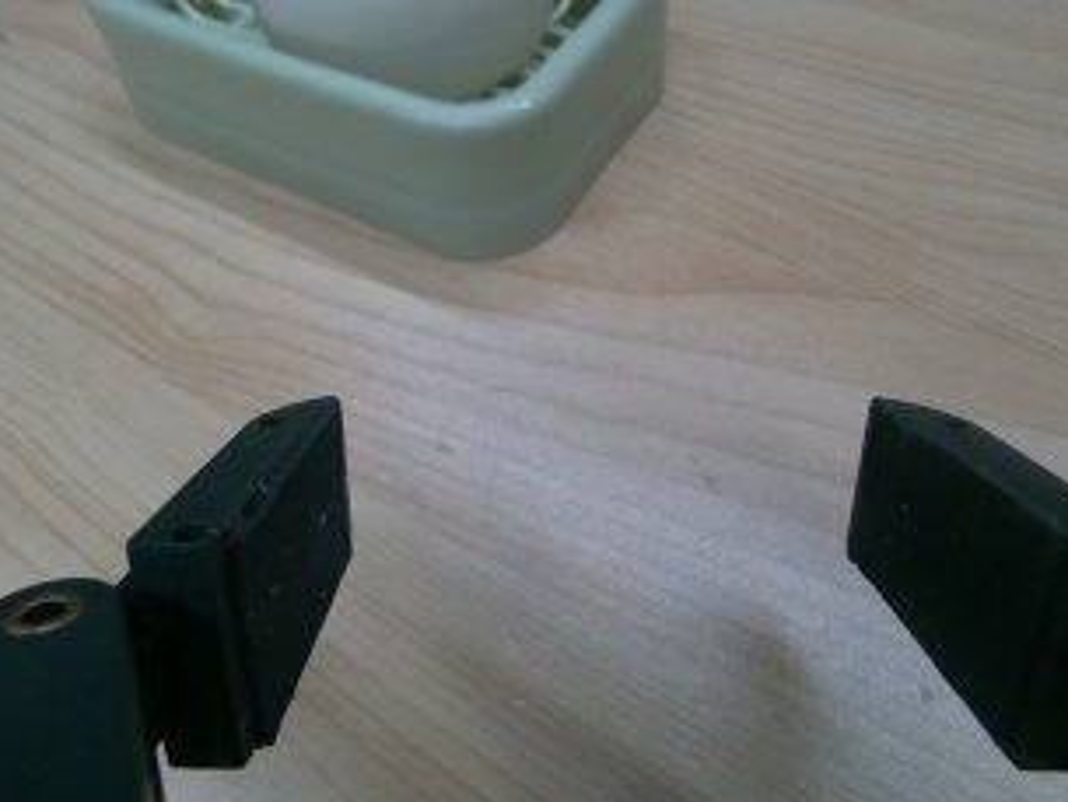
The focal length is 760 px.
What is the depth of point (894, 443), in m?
0.092
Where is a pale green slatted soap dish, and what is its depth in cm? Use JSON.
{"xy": [463, 173], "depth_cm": 14.5}
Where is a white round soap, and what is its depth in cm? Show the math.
Pixel: (439, 47)
Edge pixels: (285, 49), (534, 49)
Span in the image = 534 - 285 = 249 px
True span ≈ 5.0 cm
Distance from the camera = focal length · true span / span in the image = 760 · 5.0 / 249 = 15.3 cm
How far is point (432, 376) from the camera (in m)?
0.147
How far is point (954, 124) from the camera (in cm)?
17.9
